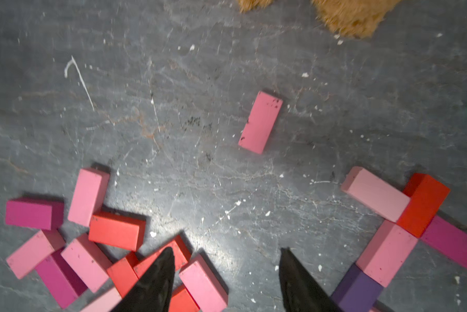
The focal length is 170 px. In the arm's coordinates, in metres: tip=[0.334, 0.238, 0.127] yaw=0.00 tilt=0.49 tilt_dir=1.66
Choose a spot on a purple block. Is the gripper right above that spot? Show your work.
Purple block: at (358, 290)
Spot straight below the gripper: (234, 203)
Gap right in the image ≈ 0.137 m
Gap up in the image ≈ -0.083 m
Image right, in the arm's axes = (cos(yaw), sin(yaw)) = (cos(0.00), sin(0.00)) = (1.000, 0.000)
Image up, in the arm's axes = (-sin(yaw), cos(yaw)) = (0.000, 1.000)
Move = gap right * image right + gap up * image up = 0.137 * (1.000, 0.000) + (-0.083) * (0.000, 1.000) = (0.137, -0.083) m
Target = tip + move = (0.334, 0.238) + (0.137, -0.083) = (0.471, 0.155) m
Length of the move = sqrt(0.137^2 + (-0.083)^2) = 0.160 m
Lined up (within 0.02 m)? 0.160 >= 0.02, so no
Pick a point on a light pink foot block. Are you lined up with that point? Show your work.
Light pink foot block: at (363, 185)
Spot straight below the gripper: (234, 203)
Gap right in the image ≈ 0.141 m
Gap up in the image ≈ 0.024 m
Image right, in the arm's axes = (cos(yaw), sin(yaw)) = (cos(0.00), sin(0.00)) = (1.000, 0.000)
Image up, in the arm's axes = (-sin(yaw), cos(yaw)) = (0.000, 1.000)
Move = gap right * image right + gap up * image up = 0.141 * (1.000, 0.000) + 0.024 * (0.000, 1.000) = (0.141, 0.024) m
Target = tip + move = (0.334, 0.238) + (0.141, 0.024) = (0.475, 0.262) m
Length of the move = sqrt(0.141^2 + 0.024^2) = 0.143 m
Lined up (within 0.02 m)? 0.143 >= 0.02, so no
